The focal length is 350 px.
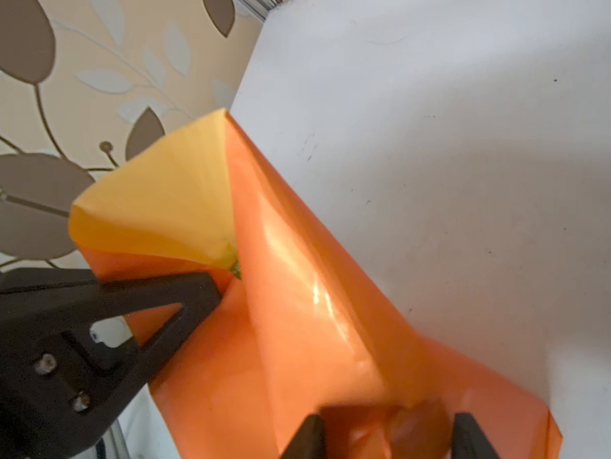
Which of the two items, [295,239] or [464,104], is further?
[464,104]

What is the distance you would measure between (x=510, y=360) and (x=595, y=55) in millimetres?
185

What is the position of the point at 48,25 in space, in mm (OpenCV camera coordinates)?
(-359, -279, 618)

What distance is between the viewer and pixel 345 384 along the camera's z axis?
0.280ft

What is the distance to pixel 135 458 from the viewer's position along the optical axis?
536 mm

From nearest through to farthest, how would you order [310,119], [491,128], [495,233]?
[495,233] < [491,128] < [310,119]

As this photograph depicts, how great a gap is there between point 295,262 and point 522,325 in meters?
0.15

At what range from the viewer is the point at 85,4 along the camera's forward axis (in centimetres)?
63.4

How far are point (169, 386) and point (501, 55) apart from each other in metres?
0.29

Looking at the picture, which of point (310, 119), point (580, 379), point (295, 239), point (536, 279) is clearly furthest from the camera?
point (310, 119)

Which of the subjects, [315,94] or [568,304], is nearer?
[568,304]

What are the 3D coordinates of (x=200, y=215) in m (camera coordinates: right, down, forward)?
(-0.041, -0.005, 0.161)

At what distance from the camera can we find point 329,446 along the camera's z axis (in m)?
0.09

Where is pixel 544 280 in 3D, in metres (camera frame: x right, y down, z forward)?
(0.136, 0.027, 0.171)

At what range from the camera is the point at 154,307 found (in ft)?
0.56

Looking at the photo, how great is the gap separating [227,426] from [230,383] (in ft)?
0.05

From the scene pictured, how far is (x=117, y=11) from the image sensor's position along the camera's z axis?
2.147ft

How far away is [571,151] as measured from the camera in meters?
0.18

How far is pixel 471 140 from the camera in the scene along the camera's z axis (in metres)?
0.24

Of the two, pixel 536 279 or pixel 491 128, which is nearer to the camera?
pixel 536 279

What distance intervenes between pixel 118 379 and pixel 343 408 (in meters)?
0.13

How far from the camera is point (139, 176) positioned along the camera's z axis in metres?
0.15

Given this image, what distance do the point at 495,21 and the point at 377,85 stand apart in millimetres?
127
